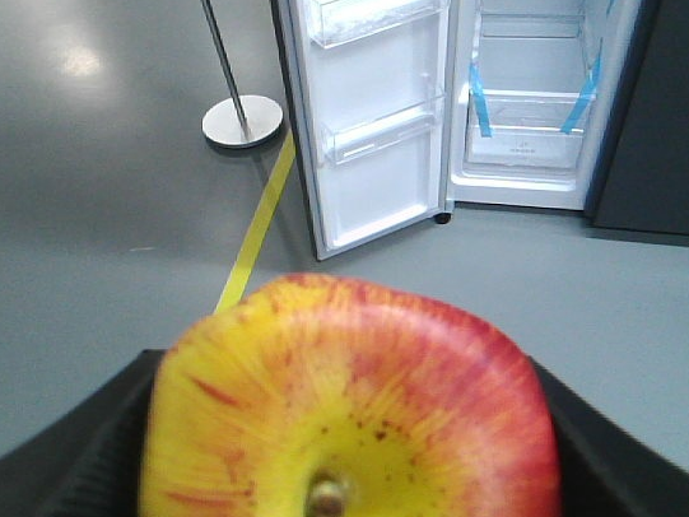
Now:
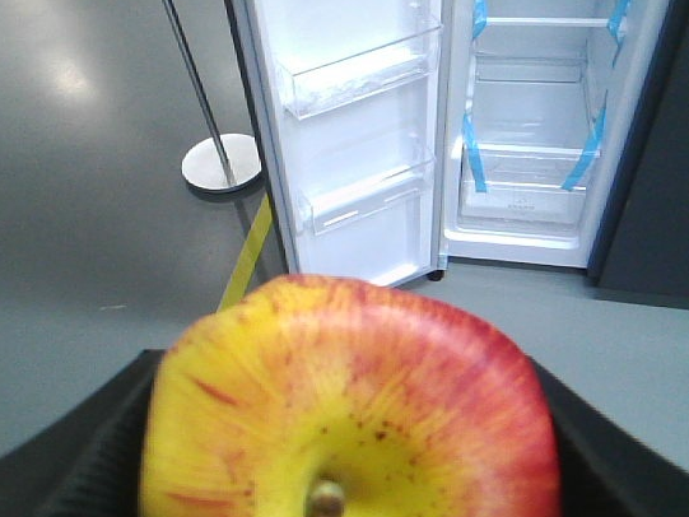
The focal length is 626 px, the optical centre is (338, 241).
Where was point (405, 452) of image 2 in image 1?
moved
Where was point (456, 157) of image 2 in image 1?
[463, 102]
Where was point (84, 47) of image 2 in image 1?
[101, 19]
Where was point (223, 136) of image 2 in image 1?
[242, 97]
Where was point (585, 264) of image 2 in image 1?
[581, 205]
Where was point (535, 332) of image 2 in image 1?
[535, 267]
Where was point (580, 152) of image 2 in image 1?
[577, 95]
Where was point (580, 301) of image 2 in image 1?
[577, 241]
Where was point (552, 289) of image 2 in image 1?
[551, 229]
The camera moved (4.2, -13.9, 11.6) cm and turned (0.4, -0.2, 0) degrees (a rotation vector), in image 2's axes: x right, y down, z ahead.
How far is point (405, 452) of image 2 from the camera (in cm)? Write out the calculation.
Same point in image 1: it moved, so can't triangulate
Estimated depth ≈ 8.9 cm
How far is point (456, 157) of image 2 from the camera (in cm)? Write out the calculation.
Same point in image 1: (463, 102)
Lens distortion: small
Without the rotation = (463, 102) rotated by (-0.4, 0.2, 0) degrees = (465, 106)
Parallax in y = 106 - 157 = -51 px
Pixels from centre = 106 - 241 = -135 px
Depth = (focal length · move down - pixels from centre · move ahead) / parallax = (626 · (-13.9) - (-135) · 11.6) / (-51) = (-8701.4 - (-1566)) / (-51) = -7135.4 / (-51) = 139.9 cm
